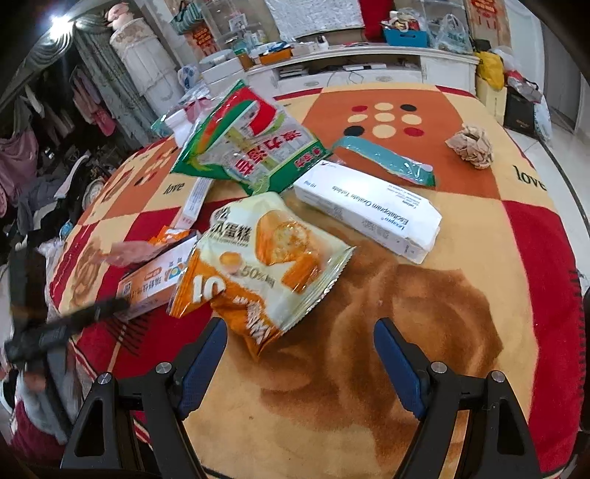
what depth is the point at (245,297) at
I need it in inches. 5.7
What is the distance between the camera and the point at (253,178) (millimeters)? 207
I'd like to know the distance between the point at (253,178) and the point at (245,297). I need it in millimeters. 122
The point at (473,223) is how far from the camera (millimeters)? 150
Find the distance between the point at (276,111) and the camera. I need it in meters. 0.148
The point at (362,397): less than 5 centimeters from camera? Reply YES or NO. NO
